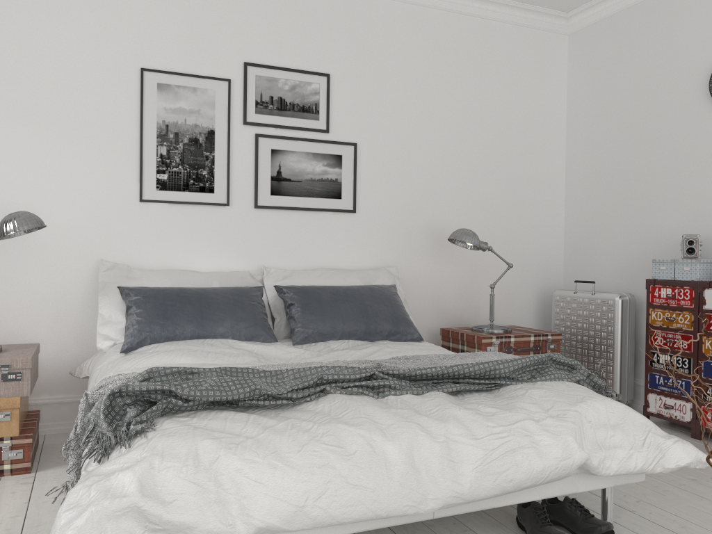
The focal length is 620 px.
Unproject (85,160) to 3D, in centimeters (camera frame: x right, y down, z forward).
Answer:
(-160, -62, 363)

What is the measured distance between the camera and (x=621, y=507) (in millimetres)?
2608

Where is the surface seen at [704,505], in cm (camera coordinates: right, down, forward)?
(150, 102, 265)

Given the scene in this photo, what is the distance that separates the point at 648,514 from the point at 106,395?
2170 millimetres

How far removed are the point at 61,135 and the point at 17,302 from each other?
38.9 inches

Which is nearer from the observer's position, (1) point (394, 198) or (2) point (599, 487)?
(2) point (599, 487)

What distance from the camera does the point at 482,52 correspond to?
472cm

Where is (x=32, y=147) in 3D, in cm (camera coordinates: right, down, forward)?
(-185, -68, 352)

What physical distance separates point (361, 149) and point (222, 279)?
1.38 metres

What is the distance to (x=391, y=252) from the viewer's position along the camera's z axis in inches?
175

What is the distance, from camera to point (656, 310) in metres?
3.91

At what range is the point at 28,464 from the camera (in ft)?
9.55

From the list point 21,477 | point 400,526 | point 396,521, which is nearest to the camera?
point 396,521

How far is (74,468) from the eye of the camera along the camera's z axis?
2189 mm

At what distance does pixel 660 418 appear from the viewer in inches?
162

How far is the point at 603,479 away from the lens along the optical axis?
226 cm

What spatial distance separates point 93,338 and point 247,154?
4.87 ft

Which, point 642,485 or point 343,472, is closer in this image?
point 343,472

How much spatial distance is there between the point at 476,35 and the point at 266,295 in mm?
2563

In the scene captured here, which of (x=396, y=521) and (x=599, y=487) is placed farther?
(x=599, y=487)

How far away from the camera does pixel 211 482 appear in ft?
5.45

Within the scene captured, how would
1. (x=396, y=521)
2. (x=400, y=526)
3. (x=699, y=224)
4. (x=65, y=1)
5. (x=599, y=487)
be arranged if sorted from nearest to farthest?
(x=396, y=521)
(x=599, y=487)
(x=400, y=526)
(x=65, y=1)
(x=699, y=224)

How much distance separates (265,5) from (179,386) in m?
2.89
